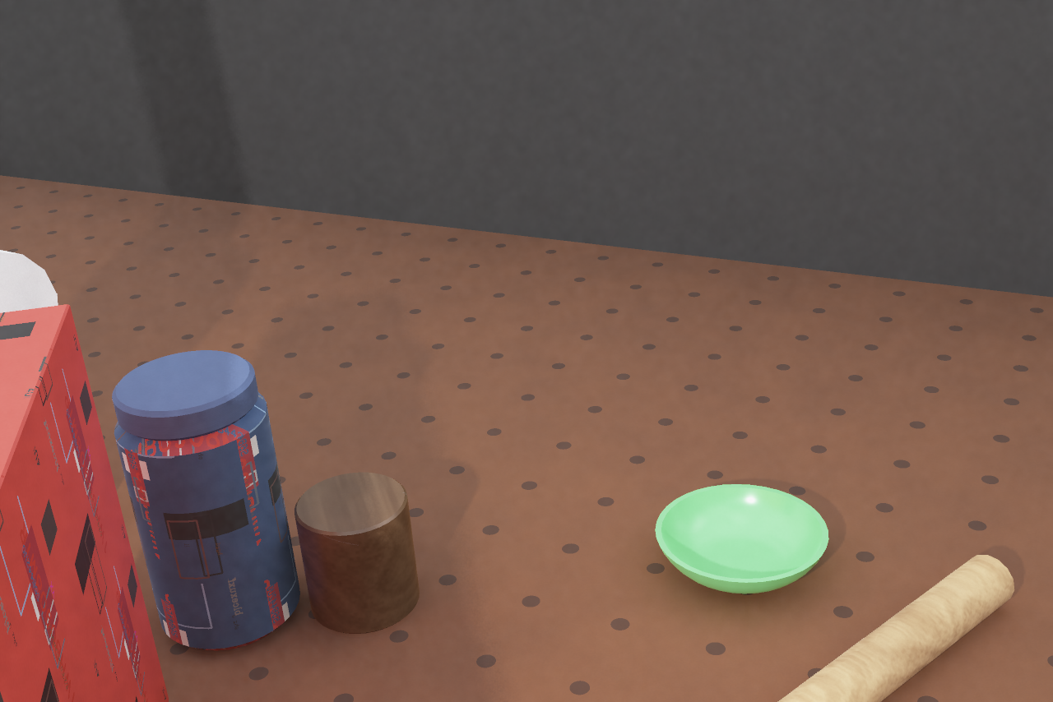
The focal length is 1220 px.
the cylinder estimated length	8 cm
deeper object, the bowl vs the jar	the bowl
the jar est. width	7 cm
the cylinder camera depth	57 cm
